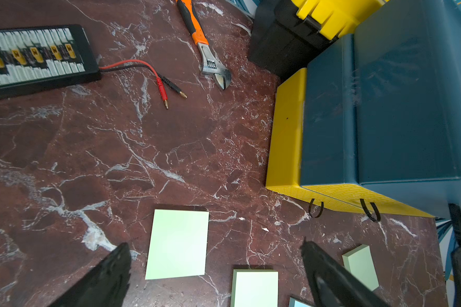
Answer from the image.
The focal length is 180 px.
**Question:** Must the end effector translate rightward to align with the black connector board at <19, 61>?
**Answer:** No

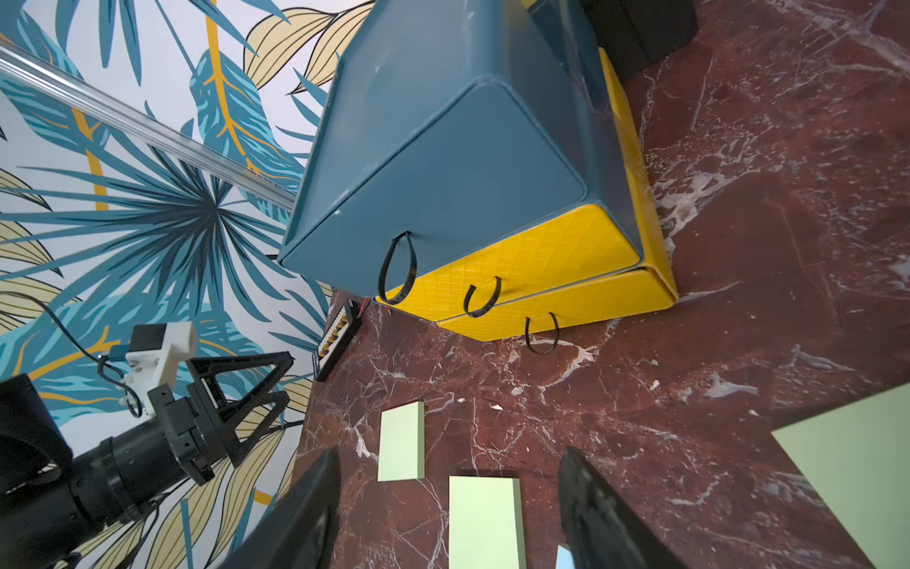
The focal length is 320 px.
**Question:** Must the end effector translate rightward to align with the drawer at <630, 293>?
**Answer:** Yes

